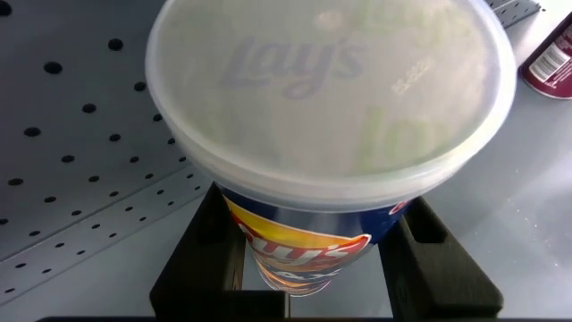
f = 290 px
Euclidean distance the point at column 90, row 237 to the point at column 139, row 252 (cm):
3.8
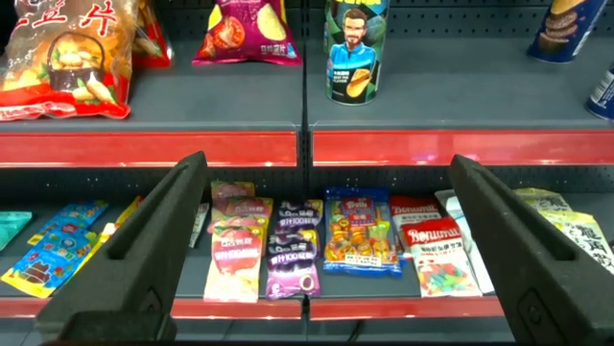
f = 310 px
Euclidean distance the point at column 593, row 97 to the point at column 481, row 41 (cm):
22.7
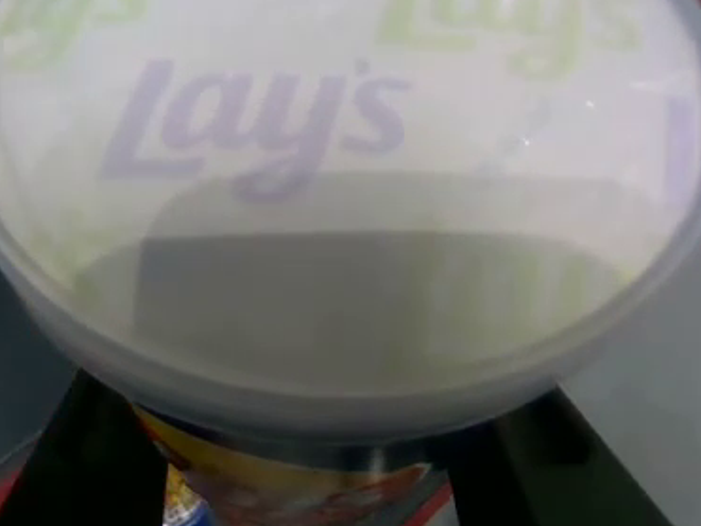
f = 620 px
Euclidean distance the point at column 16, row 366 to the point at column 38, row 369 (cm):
1.5
